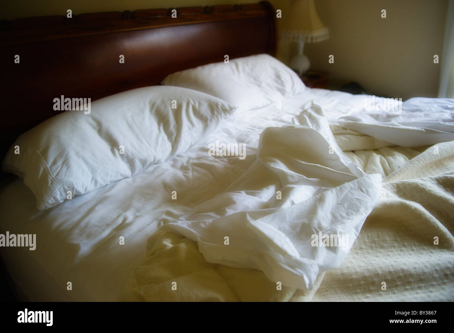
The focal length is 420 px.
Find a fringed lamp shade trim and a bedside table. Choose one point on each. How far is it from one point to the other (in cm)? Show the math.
Fringed lamp shade trim: pixel (305, 35), depth ≈ 226.2 cm
Bedside table: pixel (315, 79), depth ≈ 240.4 cm
Offset across the image ≈ 22.2 cm
Depth offset = 240.4 − 226.2 = 14.2 cm
Straight-line distance = √(offset across the image² + depth offset²) = √(22.2² + 14.2²) = 26.4 cm
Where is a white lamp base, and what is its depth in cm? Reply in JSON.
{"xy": [300, 60], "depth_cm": 238.2}
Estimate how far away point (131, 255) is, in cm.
118.9
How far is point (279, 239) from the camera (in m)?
1.06
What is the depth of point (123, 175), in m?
1.42
